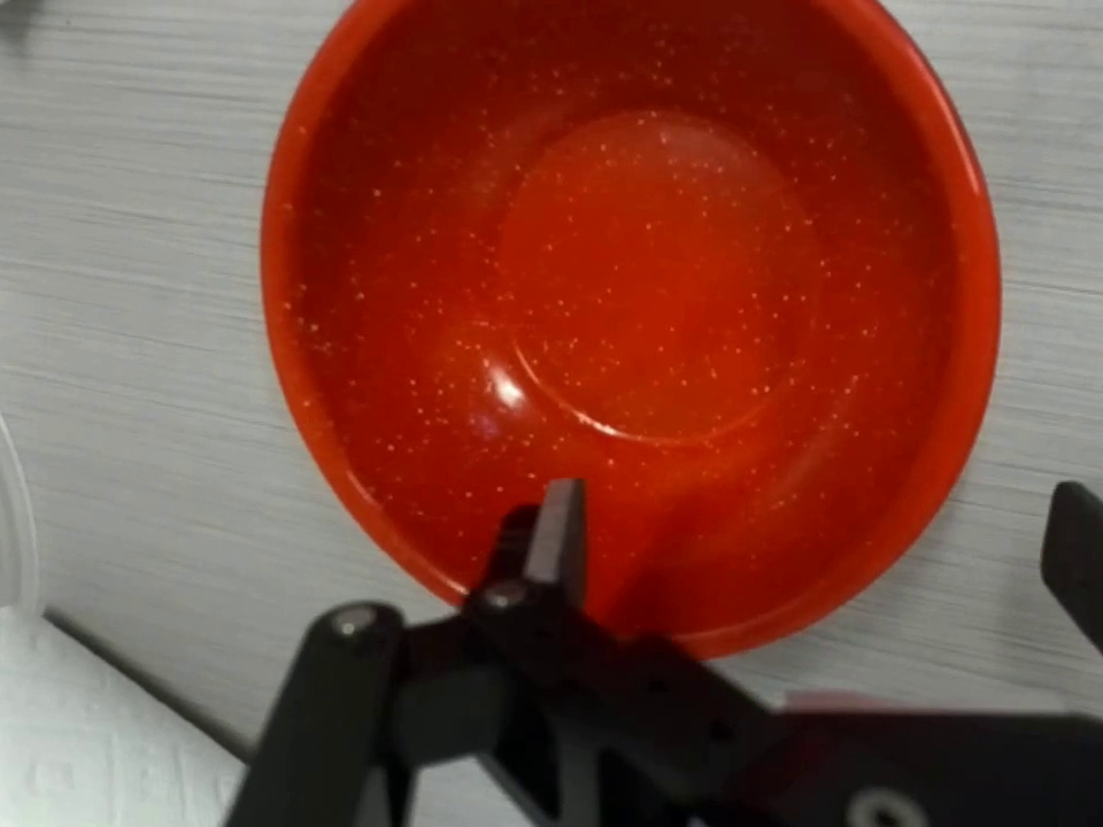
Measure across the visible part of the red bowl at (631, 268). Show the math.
Physical span ~ 16.2 cm
Opposite edges: (268, 327), (997, 327)
Apparent span = 997 - 268 = 729 px
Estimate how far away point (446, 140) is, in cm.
21.2
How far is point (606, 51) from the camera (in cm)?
19.9
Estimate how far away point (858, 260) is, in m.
0.199
